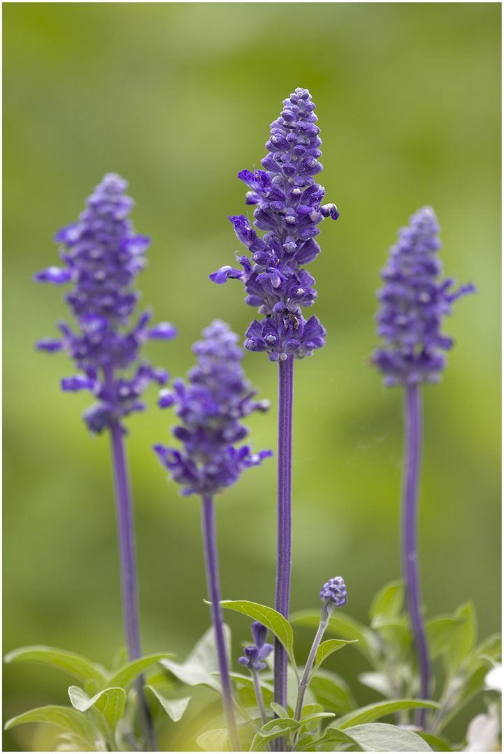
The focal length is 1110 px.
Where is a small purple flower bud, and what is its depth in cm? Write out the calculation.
Location: (256, 648)
Edge pixels: (252, 669), (262, 623)
Span in the image = √((262 - 252)² + (669 - 623)²) = 47 px
Physical span ≈ 1.3 cm
Depth = focal length × physical span / span in the image = 1110 × 1.3 / 47 = 30.7 cm
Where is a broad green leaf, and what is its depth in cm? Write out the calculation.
Location: (381, 711)
Edge pixels: (335, 722), (436, 702)
Span in the image = √((436 - 335)² + (722 - 702)²) = 103 px
Physical span ≈ 3.1 cm
Depth = focal length × physical span / span in the image = 1110 × 3.1 / 103 = 33.4 cm
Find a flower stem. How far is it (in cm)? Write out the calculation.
Location: (283, 527)
Edge pixels: (279, 750), (289, 358)
Span in the image = √((289 - 279)² + (750 - 358)²) = 392 px
Physical span ≈ 10.6 cm
Depth = focal length × physical span / span in the image = 1110 × 10.6 / 392 = 30.0 cm
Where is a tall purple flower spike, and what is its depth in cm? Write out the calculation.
Location: (412, 368)
Edge pixels: (416, 719), (424, 207)
Span in the image = √((424 - 416)² + (719 - 207)²) = 512 px
Physical span ≈ 17.9 cm
Depth = focal length × physical span / span in the image = 1110 × 17.9 / 512 = 38.8 cm
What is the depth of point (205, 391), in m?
0.279
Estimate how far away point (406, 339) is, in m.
0.388
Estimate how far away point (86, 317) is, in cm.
33.0
